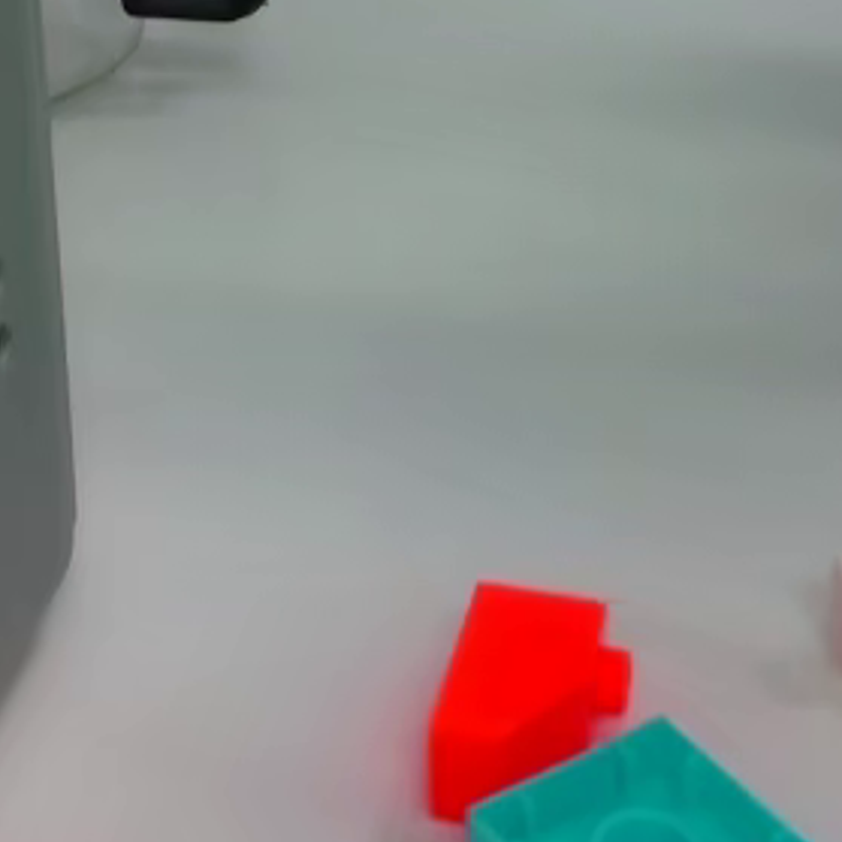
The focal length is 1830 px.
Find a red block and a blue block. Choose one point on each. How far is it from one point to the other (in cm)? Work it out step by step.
Red block: pixel (532, 674), depth: about 25.0 cm
Blue block: pixel (641, 816), depth: about 23.0 cm
Difference in the image plane: about 1.7 cm
Depth difference = 25.0 - 23.0 = 2.0 cm
Straight-line distance = sqrt(difference in the image plane^2 + depth difference^2) = sqrt(1.7^2 + 2.0^2) = 2.6 cm
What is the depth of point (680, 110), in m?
0.467
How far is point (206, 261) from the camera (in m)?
0.399
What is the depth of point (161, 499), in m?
0.318
